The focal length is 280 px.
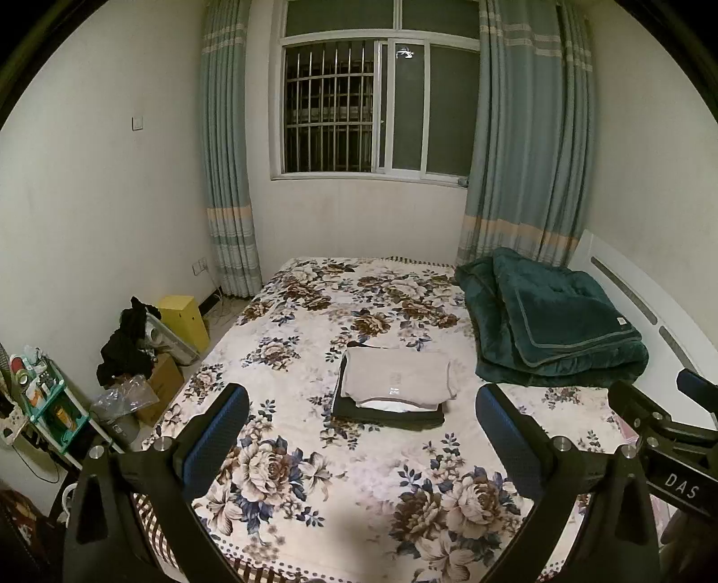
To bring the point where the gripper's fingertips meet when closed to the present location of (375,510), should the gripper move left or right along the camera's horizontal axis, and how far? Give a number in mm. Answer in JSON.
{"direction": "right", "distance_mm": 42}

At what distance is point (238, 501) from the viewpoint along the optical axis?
0.54 meters

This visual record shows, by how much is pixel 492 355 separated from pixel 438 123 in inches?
59.88

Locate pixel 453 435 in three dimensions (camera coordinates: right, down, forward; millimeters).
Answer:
(295, 407, 759)

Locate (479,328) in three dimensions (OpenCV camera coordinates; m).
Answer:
(0.481, 0.096, 1.036)

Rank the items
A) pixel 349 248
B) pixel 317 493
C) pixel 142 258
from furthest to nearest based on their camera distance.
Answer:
pixel 349 248 → pixel 142 258 → pixel 317 493

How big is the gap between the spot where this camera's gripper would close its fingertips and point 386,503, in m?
0.66

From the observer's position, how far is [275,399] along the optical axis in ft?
2.81

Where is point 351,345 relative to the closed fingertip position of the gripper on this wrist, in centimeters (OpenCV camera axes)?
(-3.0, 12.7, 96.6)

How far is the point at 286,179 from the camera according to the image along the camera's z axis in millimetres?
1820

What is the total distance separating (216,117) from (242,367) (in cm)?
176.7

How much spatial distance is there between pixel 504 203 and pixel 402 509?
5.679 ft

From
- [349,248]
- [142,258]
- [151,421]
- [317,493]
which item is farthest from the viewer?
[349,248]

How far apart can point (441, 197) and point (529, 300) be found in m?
1.04

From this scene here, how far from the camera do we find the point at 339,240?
1.98 m

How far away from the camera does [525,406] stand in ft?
2.71

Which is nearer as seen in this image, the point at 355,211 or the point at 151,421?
the point at 151,421

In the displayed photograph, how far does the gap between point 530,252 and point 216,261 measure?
8.239 ft

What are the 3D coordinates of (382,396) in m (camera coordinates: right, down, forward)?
(0.061, 0.245, 0.710)

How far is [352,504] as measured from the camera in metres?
0.57

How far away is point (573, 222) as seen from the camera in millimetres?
1441

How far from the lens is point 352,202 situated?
1.82 meters

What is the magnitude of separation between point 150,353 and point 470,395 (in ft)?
5.43

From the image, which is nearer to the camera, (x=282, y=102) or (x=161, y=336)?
(x=161, y=336)

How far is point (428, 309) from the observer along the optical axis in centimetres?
129.8

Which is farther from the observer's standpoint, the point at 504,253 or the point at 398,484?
the point at 504,253

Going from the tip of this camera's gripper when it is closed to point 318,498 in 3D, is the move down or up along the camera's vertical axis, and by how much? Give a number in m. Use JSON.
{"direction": "down", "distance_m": 0.467}
